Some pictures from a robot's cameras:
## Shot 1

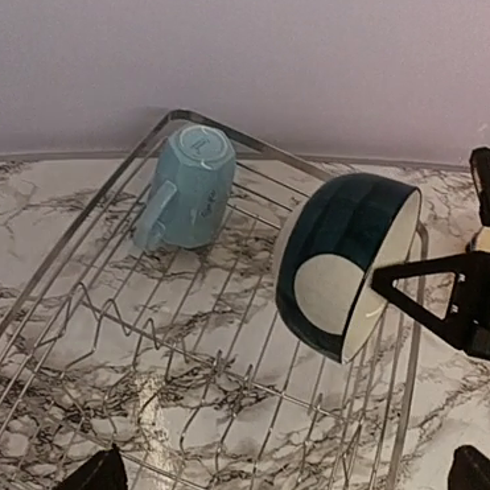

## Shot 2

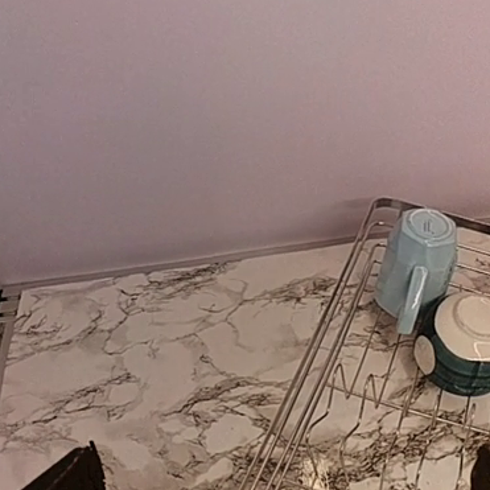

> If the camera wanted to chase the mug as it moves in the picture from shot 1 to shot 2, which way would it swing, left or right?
right
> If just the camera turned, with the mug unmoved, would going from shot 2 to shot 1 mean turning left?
no
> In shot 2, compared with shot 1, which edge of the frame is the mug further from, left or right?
left
